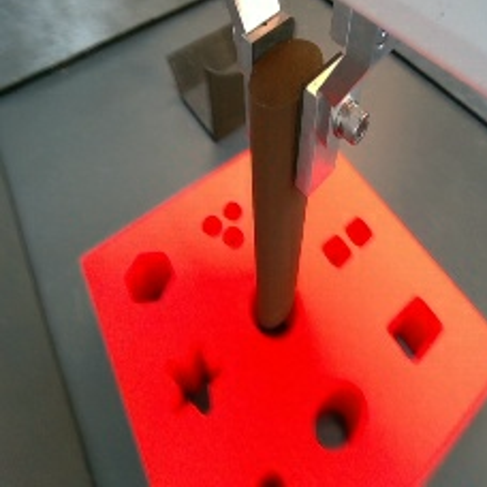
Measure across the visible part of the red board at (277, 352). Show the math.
Real span: about 22.6 cm
Opposite edges: (137, 443), (428, 256)
Apparent span = sqrt((428 - 137)^2 + (443 - 256)^2) = 346 px
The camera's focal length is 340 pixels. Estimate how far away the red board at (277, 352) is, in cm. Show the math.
Distance = focal length * real span / apparent span = 340 * 22.6 / 346 = 22.2 cm
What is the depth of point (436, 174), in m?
0.370
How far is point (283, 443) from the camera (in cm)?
19.8
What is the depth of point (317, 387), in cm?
21.3
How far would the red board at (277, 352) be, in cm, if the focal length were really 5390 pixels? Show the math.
Distance = focal length * real span / apparent span = 5390 * 22.6 / 346 = 352.1 cm
